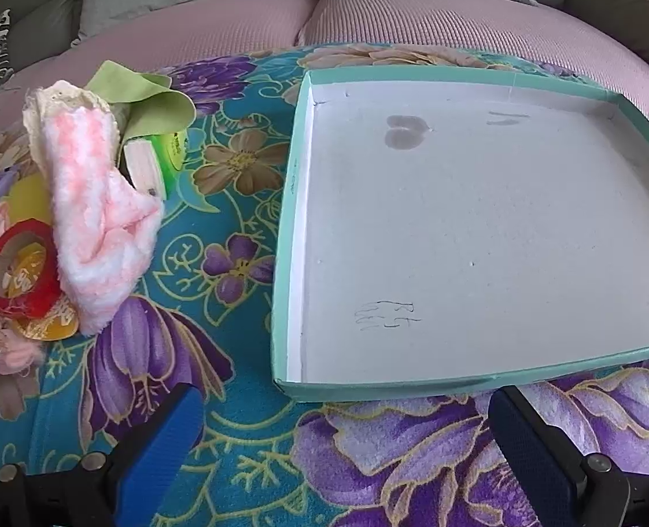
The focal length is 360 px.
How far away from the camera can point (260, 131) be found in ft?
0.84

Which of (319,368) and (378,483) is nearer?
(378,483)

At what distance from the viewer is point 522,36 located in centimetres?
39.5

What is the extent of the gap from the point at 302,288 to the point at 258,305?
0.02 meters

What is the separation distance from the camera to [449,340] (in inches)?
5.80

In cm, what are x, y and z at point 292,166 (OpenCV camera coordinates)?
(-1.7, -5.1, 18.3)

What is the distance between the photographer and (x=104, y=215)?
0.15m

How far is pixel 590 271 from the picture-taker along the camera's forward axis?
15.5cm

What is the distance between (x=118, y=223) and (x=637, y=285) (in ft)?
0.97

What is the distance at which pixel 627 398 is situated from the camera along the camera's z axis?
11.9 cm

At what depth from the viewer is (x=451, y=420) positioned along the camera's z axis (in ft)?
0.43

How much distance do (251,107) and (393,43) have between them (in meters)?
0.24

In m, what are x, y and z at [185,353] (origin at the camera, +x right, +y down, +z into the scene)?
(-0.067, 0.042, 0.157)

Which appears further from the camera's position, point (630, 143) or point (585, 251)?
point (630, 143)

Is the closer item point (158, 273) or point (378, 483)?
point (378, 483)

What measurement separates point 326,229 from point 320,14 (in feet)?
1.75

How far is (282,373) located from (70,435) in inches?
4.98

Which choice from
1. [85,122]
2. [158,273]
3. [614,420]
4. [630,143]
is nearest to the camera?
[614,420]

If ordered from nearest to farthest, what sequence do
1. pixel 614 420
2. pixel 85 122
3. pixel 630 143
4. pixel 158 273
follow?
pixel 614 420 → pixel 85 122 → pixel 158 273 → pixel 630 143

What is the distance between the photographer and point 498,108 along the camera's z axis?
243 millimetres

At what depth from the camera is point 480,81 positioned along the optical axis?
0.782 ft

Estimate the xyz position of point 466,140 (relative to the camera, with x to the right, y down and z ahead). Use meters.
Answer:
(0.097, -0.086, 0.222)

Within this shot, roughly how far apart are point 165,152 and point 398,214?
14.6cm
